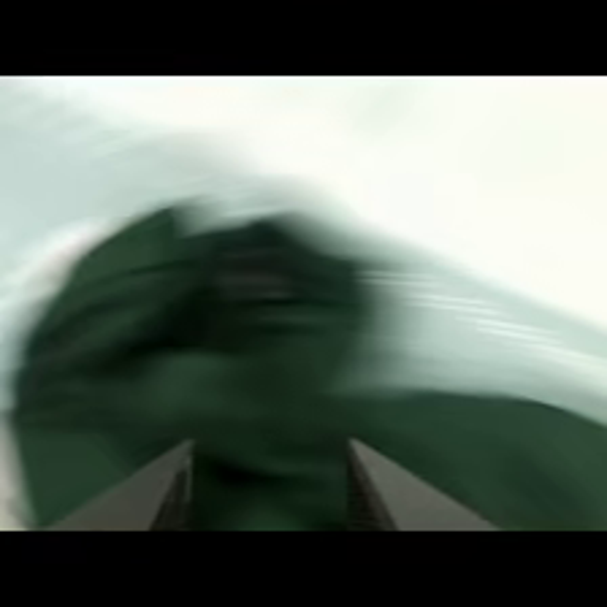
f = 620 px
For the surface at (x=448, y=128) and the surface at (x=120, y=513), which is farther from the camera?
(1) the surface at (x=120, y=513) (2) the surface at (x=448, y=128)
Answer: (2) the surface at (x=448, y=128)
Compute the depth of the surface at (x=505, y=280) in camera coordinates.
(1) 45 cm (2) 31 cm
Answer: (2) 31 cm
what is distance of the surface at (x=505, y=302) to the camera
(1) 8 cm (2) 16 cm (3) 4 cm (4) 31 cm
Answer: (4) 31 cm
quick q: the surface at (x=546, y=128) under 20 cm from the cam?
(1) Yes (2) No
Answer: (2) No
what depth is the surface at (x=478, y=334) at
(1) 32 cm (2) 18 cm
Answer: (1) 32 cm
